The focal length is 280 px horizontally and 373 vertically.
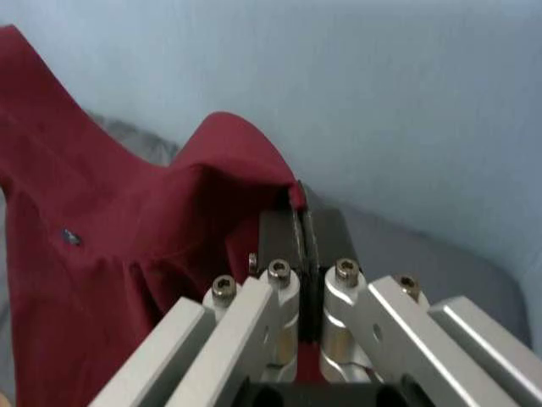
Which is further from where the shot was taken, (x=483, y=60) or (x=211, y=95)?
(x=211, y=95)

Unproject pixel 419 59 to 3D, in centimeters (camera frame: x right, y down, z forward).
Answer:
(23.1, -16.7, 41.6)

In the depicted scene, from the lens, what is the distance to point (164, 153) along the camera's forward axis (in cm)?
83.7

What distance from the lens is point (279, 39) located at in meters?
0.523

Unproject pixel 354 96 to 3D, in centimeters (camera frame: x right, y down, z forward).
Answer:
(15.7, -14.9, 50.0)

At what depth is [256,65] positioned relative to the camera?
58.2cm

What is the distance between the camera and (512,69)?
1.189 ft

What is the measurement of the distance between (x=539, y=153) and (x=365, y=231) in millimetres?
288

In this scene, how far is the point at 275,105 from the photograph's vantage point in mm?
609

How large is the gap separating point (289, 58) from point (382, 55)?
0.174 metres

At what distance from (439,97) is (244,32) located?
36.9 cm

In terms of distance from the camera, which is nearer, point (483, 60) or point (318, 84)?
point (483, 60)

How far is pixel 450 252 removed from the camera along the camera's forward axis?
1.781 feet

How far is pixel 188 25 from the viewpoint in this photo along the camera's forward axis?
62.2 cm

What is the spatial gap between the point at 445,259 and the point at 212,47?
1.950ft

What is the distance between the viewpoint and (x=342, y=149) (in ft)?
1.869

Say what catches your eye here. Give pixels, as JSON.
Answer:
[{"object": "garment", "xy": [127, 237]}]
